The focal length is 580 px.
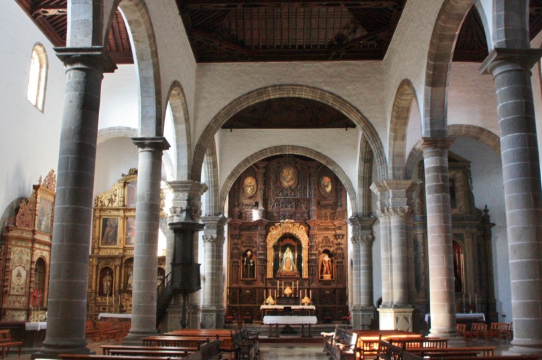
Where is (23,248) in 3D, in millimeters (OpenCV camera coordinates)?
(-6891, 1910, 16248)

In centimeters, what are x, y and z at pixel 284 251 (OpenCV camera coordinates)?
(71, 378, 3054)

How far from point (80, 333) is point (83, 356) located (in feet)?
5.32

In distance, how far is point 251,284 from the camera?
29983mm

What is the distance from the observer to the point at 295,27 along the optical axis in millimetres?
18065

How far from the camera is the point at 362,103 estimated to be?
18.9 meters

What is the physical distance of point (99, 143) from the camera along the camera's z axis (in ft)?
75.4

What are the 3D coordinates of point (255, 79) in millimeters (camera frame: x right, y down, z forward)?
(-507, -3308, 19271)

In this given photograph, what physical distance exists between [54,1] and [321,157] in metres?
13.3

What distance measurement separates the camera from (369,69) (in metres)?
19.2

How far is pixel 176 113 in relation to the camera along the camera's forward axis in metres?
17.4

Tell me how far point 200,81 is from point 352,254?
1092 centimetres

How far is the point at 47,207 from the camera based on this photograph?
17537 mm

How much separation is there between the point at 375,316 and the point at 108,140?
42.8ft

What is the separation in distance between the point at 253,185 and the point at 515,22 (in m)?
22.5

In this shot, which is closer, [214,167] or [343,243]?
[214,167]

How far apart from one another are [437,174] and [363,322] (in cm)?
1159

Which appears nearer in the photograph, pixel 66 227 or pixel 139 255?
pixel 66 227

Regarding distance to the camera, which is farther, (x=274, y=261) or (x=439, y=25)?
(x=274, y=261)

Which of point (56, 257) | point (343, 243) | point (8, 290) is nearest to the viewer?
point (56, 257)

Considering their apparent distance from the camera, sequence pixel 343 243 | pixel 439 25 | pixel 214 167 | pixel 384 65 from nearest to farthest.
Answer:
pixel 439 25, pixel 384 65, pixel 214 167, pixel 343 243

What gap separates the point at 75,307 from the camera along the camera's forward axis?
8.22m

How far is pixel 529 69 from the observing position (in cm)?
910
